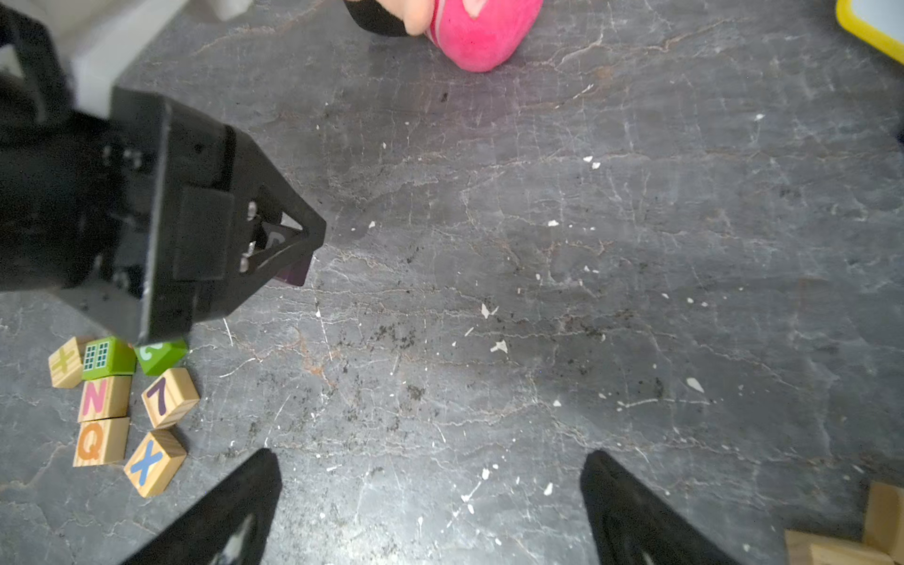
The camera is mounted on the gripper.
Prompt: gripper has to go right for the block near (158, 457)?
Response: no

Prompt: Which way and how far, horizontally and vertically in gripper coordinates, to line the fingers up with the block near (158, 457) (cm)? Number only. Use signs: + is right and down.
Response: (-19.9, 11.8)

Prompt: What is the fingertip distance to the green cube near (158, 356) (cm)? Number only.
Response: 26.4

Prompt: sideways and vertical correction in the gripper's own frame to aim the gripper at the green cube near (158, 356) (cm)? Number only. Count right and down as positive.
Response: (-21.7, 7.0)

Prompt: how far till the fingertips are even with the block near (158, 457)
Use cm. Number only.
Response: 8.6

